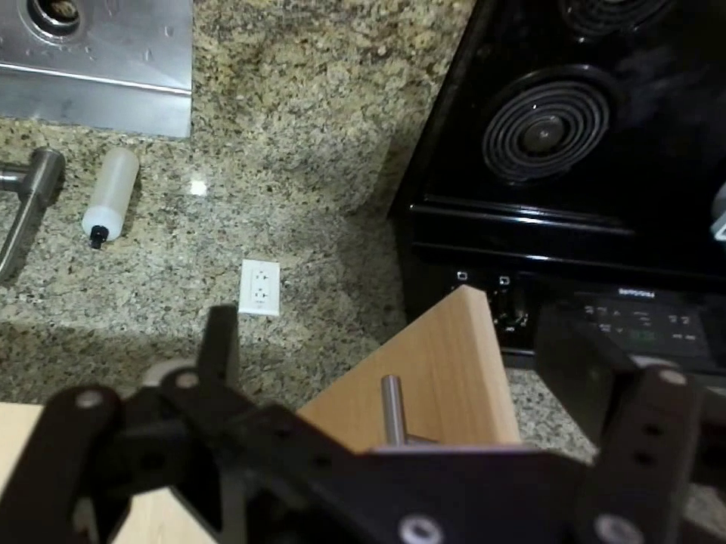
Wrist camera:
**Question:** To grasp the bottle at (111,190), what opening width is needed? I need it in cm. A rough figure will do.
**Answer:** 6 centimeters or so.

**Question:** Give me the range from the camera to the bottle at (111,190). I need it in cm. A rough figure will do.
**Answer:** It's roughly 96 centimeters from the lens.

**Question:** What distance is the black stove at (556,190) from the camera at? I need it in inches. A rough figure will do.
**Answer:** 38 inches or so.

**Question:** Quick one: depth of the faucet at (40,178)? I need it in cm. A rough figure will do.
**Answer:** Maybe 101 centimeters.

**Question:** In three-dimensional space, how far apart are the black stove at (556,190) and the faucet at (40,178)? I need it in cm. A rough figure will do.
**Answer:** About 91 centimeters, straight-line.

